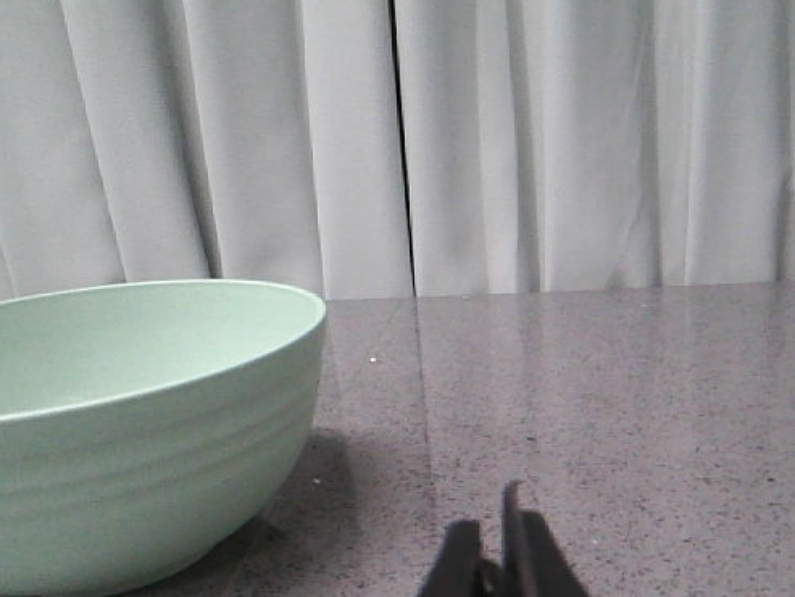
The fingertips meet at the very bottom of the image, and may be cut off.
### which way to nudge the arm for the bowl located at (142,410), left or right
Left.

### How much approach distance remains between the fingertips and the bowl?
Roughly 13.2 cm.

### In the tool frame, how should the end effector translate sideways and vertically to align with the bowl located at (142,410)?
Left by 11.2 cm, down by 3.3 cm.

